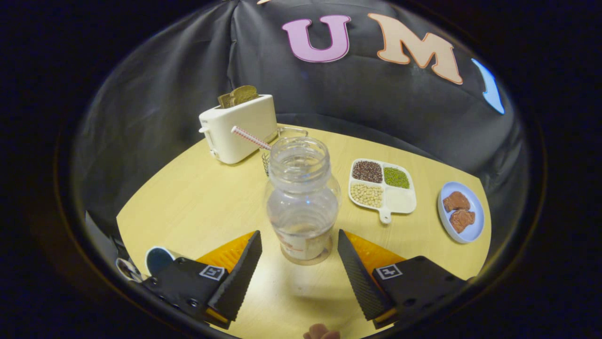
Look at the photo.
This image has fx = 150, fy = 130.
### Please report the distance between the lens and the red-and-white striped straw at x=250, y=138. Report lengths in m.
About 0.249 m from the camera.

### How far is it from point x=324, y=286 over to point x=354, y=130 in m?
Somewhere around 0.602 m.

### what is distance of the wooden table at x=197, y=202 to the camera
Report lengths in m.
Maybe 0.306 m.

